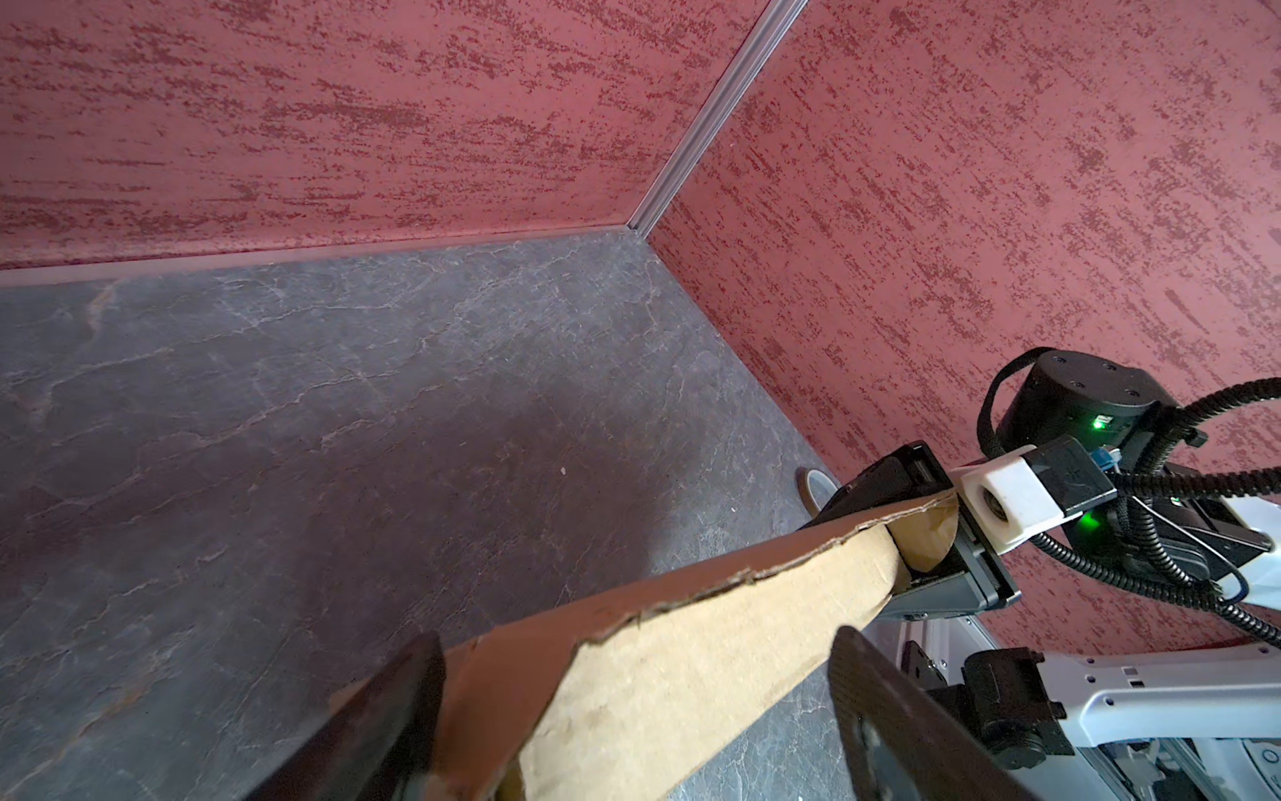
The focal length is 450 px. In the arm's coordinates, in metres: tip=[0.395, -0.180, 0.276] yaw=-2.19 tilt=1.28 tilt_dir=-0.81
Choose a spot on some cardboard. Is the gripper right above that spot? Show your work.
Cardboard: pixel (602, 693)
Spot straight below the gripper: (552, 698)
Gap right in the image ≈ 0.016 m
Gap up in the image ≈ 0.004 m
Image right, in the arm's axes = (cos(yaw), sin(yaw)) = (cos(-2.19), sin(-2.19)) = (-0.580, -0.814)
Image up, in the arm's axes = (-sin(yaw), cos(yaw)) = (0.814, -0.580)
Move = gap right * image right + gap up * image up = 0.016 * (-0.580, -0.814) + 0.004 * (0.814, -0.580) = (-0.006, -0.015) m
Target = tip + move = (0.395, -0.180) + (-0.006, -0.015) = (0.389, -0.195) m
Length of the move = sqrt((-0.006)^2 + (-0.015)^2) = 0.016 m
Lined up (within 0.02 m)? 0.016 < 0.02, so yes
